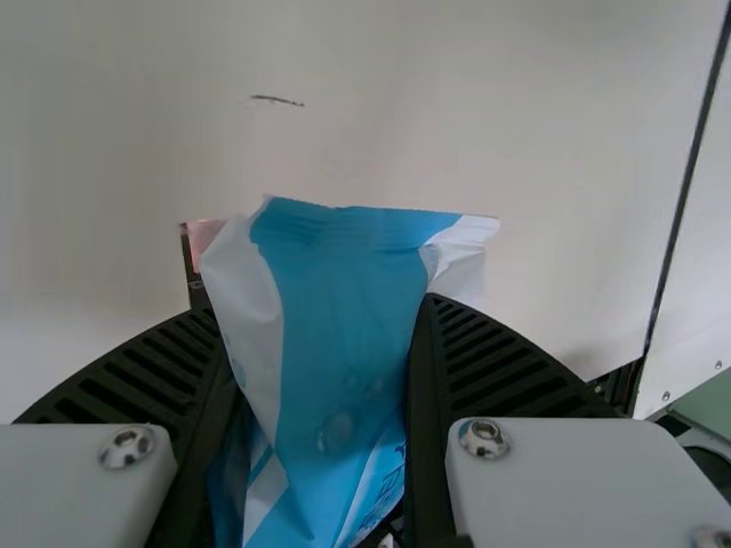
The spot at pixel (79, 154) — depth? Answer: 180 mm.
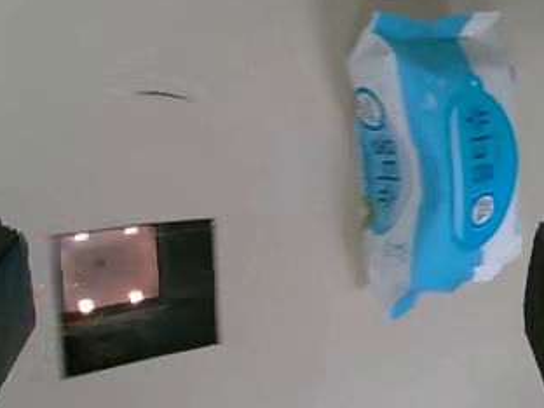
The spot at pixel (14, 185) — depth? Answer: 274 mm.
